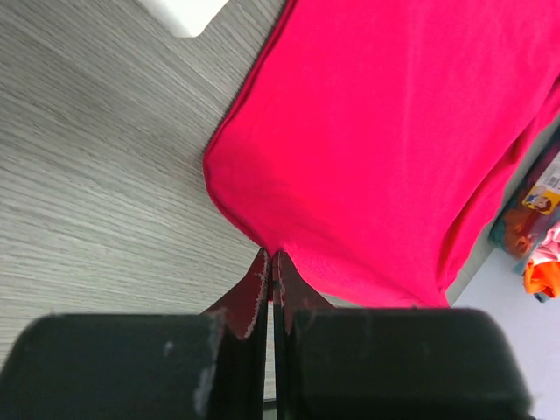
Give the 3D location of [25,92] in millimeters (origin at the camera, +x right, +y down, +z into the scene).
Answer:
(-98, -46, 130)

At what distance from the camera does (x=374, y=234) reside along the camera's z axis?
1.111 feet

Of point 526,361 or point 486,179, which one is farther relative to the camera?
point 526,361

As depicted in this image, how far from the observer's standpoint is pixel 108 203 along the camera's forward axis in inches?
6.75

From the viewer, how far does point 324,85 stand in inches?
8.64

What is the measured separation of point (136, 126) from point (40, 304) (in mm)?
104

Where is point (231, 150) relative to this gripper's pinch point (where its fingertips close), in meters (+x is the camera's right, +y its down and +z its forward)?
(-0.026, -0.054, 0.052)

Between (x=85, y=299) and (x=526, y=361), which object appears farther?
(x=526, y=361)

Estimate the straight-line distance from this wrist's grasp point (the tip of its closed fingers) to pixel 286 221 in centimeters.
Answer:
10.3

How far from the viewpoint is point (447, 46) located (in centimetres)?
28.5

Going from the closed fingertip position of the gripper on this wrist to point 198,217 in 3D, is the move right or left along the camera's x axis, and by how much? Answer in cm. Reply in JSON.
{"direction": "left", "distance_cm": 4.7}

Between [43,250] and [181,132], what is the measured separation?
8.7 centimetres

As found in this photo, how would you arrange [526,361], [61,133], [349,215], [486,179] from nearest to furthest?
1. [61,133]
2. [349,215]
3. [486,179]
4. [526,361]

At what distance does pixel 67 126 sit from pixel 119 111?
0.022 m

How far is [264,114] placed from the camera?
204mm

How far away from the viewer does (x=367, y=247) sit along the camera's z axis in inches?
13.35

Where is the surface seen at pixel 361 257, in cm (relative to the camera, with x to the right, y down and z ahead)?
(8.0, 4.5, 33.9)

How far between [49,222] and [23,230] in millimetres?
10

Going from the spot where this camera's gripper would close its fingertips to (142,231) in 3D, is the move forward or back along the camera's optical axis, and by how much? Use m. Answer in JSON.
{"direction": "forward", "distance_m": 0.042}

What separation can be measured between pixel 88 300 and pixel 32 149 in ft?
0.297

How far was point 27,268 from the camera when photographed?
0.161 meters

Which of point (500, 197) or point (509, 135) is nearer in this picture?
point (509, 135)

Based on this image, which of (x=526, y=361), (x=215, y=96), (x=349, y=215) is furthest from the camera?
(x=526, y=361)

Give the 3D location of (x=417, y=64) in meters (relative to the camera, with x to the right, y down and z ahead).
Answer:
(0.107, -0.116, 0.268)

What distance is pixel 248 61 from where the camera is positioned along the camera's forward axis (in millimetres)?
182

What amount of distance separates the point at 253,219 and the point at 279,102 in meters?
0.077

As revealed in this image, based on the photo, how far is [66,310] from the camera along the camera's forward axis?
184mm
